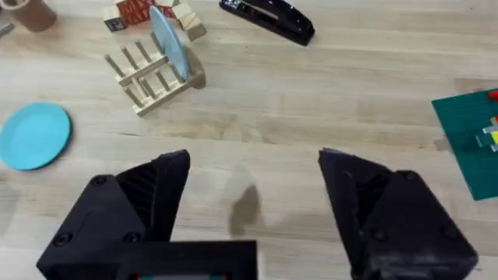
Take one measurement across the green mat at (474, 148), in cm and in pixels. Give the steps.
Real size ≈ 16.4 cm
Endpoints: (464, 94), (484, 198)
Apparent size = √((484 − 464)² + (198 − 94)²) = 106 px
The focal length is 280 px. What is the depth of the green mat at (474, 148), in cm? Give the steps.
Depth = focal length × real size ÷ apparent size = 280 × 16.4 ÷ 106 = 43.3 cm
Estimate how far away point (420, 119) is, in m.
0.450
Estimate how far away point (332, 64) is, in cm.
48.9
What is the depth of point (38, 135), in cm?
46.0
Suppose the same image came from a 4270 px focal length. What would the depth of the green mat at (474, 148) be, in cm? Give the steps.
Depth = focal length × real size ÷ apparent size = 4270 × 16.4 ÷ 106 = 660.6 cm
